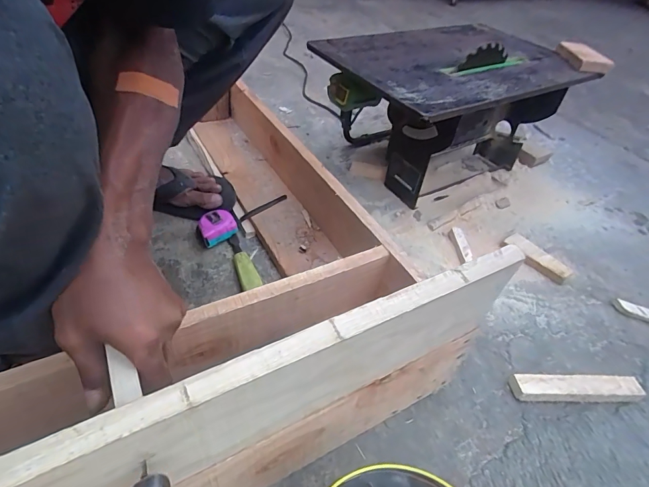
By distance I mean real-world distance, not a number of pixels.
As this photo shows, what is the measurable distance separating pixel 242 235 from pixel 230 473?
39.3 centimetres

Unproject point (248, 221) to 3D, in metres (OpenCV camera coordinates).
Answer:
(-0.130, -0.038, 0.673)

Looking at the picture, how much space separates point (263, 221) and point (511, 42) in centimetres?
62.7

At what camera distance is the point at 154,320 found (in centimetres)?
28.1

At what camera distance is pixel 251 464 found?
0.34 m

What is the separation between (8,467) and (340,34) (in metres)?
1.67

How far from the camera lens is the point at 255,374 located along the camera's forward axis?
0.810ft

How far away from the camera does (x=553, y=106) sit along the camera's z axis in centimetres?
75.8

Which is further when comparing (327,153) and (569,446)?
(327,153)

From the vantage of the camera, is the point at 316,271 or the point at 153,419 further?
the point at 316,271

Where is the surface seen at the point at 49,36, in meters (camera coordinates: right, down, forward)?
(-0.130, -0.098, 0.185)

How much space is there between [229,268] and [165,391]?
15.26 inches

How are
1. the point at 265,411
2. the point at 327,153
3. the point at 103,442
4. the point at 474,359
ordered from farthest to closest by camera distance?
the point at 327,153 → the point at 474,359 → the point at 265,411 → the point at 103,442

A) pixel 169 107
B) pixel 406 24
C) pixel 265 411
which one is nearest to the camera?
pixel 265 411

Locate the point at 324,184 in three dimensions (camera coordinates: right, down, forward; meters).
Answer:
(-0.001, -0.094, 0.619)

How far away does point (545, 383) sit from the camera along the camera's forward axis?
50.2cm

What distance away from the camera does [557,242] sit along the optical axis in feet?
2.38

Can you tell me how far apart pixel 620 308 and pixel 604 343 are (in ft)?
0.27

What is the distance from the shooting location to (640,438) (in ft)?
1.60

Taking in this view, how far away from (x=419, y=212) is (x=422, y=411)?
1.292 feet

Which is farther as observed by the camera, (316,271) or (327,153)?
(327,153)

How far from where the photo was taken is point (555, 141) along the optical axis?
3.378 ft

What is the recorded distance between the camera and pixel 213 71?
1.587 ft
